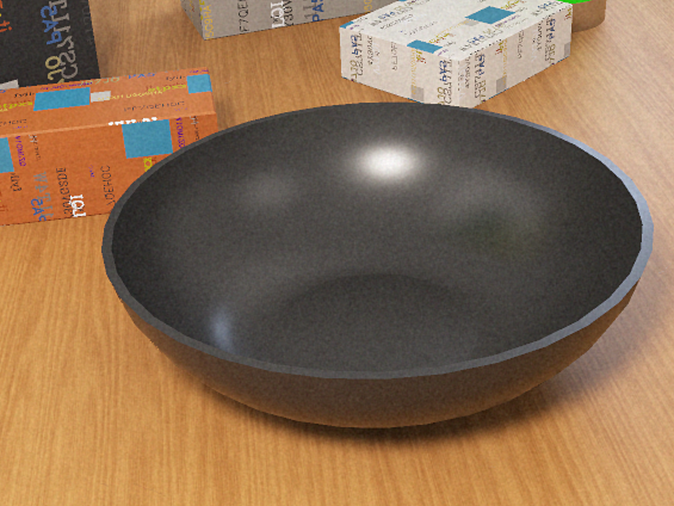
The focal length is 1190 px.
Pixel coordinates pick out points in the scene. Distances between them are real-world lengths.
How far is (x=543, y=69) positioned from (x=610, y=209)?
0.644ft

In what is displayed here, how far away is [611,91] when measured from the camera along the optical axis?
1.747 feet

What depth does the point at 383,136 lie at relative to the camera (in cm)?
42.4

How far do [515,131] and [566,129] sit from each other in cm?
10.3

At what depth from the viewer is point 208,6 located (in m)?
0.602

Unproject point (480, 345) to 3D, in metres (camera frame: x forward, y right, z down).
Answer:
(0.368, 0.044, 0.028)

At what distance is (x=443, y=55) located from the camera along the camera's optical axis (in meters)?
0.510

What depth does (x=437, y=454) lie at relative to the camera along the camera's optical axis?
0.332 meters

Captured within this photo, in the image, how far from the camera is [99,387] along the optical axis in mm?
364

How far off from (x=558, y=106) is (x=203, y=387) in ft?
0.769

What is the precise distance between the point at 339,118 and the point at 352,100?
11.7 cm

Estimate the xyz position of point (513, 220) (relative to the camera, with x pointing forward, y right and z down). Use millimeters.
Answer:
(404, 59, -11)

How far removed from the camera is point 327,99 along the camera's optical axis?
21.26 inches

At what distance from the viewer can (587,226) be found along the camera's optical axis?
1.245 feet

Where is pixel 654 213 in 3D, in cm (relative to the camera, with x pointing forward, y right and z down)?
(44.0, 11.5, -1.5)

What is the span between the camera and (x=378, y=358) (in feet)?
1.195
